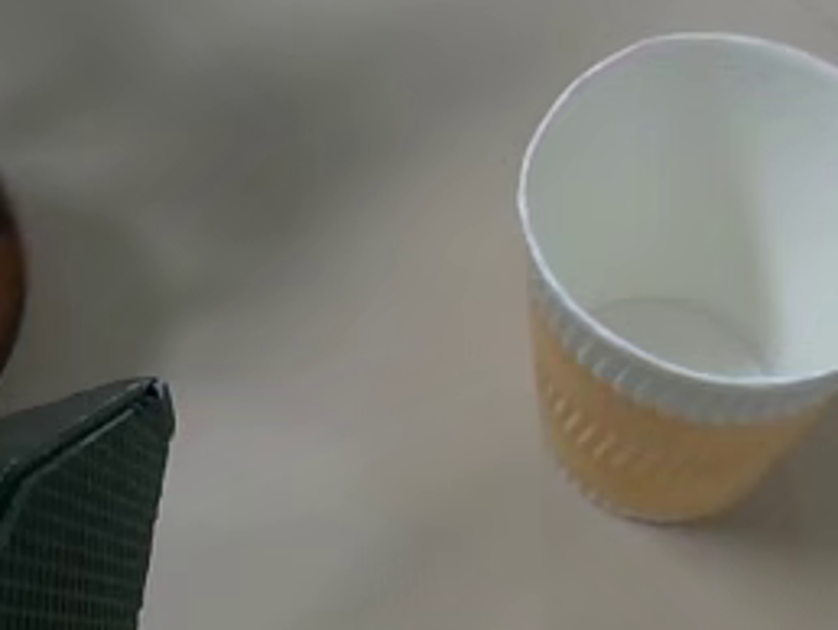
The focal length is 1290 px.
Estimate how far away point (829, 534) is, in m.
0.279
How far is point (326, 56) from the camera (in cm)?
33.6
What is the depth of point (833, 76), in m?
0.241
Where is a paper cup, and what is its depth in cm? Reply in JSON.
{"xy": [735, 228], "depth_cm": 27.1}
